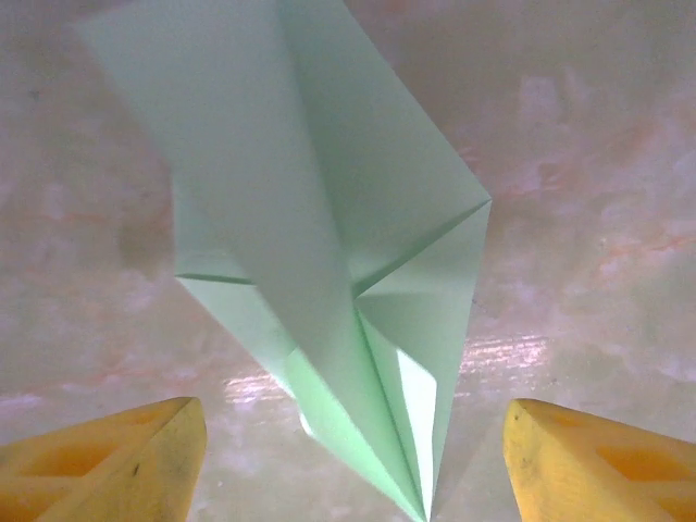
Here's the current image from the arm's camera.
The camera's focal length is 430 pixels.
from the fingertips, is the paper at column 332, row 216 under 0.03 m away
nope

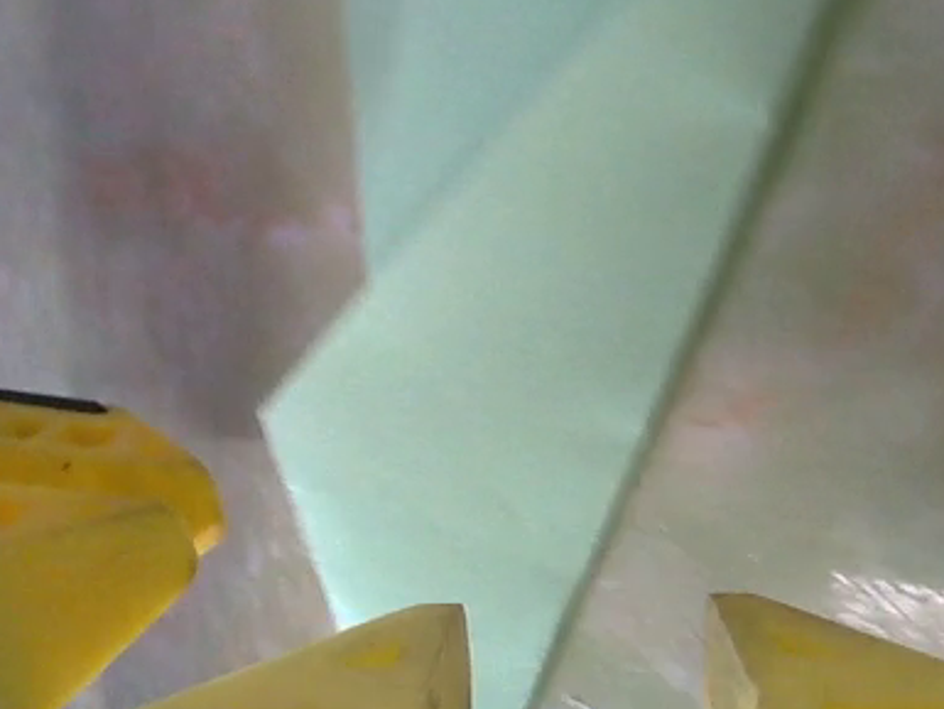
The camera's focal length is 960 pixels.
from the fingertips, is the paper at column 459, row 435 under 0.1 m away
yep

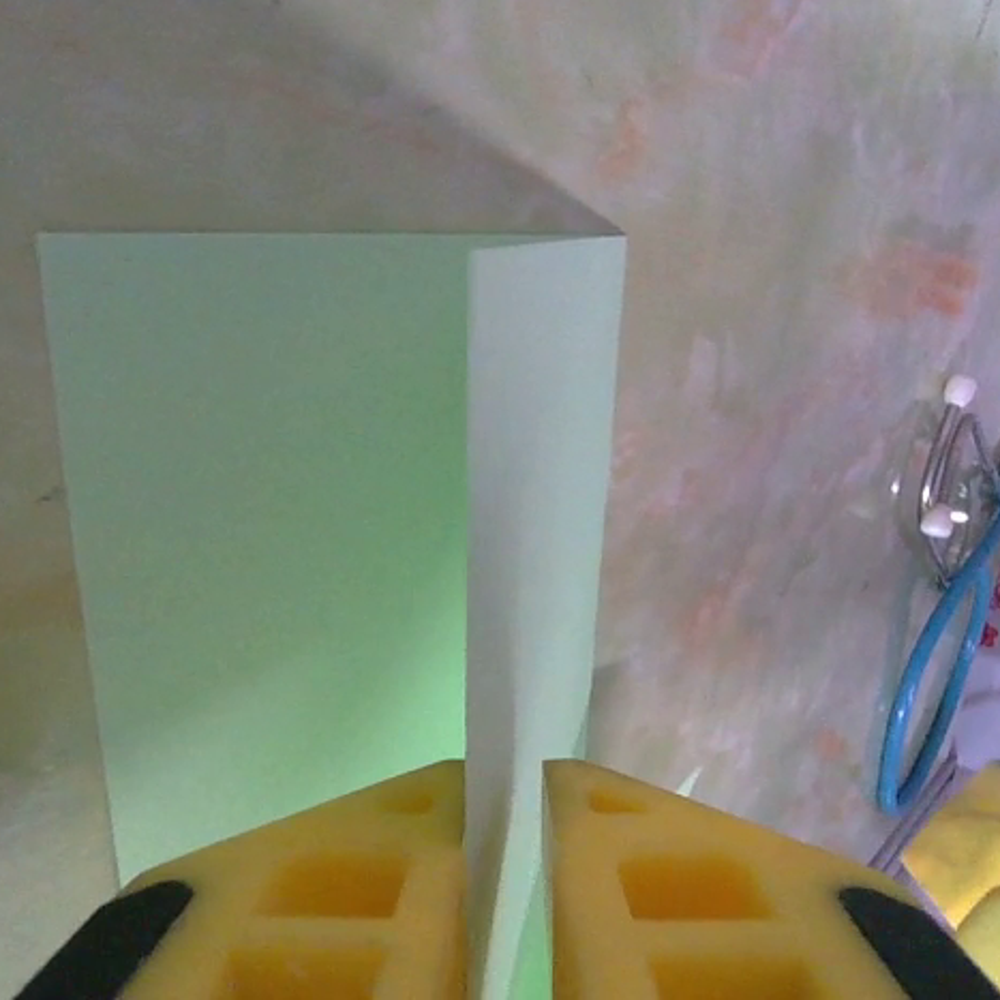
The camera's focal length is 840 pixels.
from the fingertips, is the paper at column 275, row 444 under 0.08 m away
yep

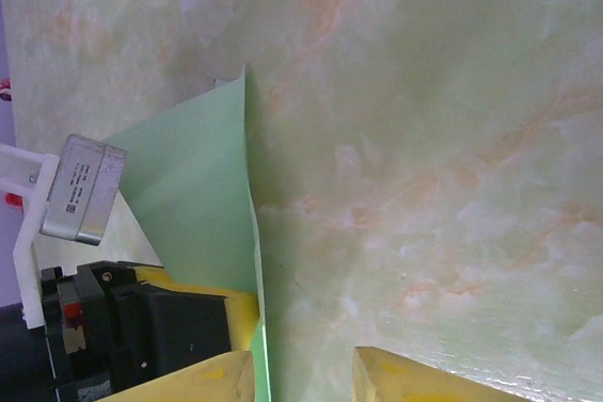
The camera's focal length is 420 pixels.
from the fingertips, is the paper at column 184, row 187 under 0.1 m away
nope

